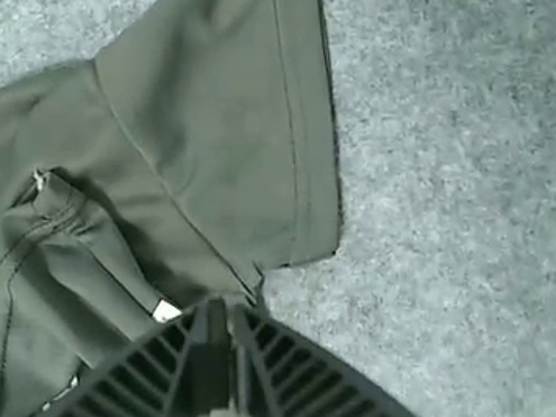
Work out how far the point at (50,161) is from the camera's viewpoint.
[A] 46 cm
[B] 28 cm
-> [B] 28 cm
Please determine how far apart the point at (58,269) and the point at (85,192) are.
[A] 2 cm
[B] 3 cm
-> [B] 3 cm
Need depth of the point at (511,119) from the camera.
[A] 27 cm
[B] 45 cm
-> [A] 27 cm
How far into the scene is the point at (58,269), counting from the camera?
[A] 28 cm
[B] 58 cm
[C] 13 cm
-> [A] 28 cm
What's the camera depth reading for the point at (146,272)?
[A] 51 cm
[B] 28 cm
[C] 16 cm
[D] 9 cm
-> [B] 28 cm
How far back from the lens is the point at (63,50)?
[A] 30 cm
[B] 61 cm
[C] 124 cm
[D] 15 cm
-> [A] 30 cm
